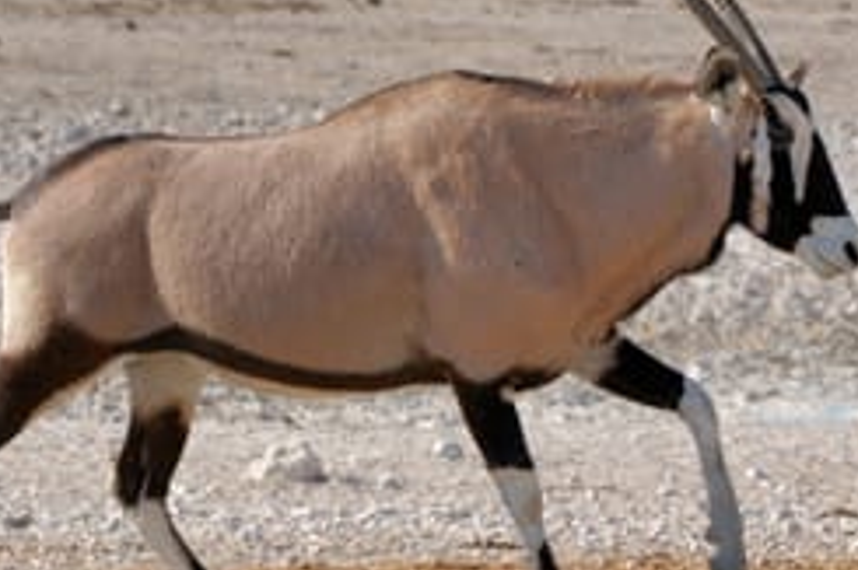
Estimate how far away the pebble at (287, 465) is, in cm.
2637.5
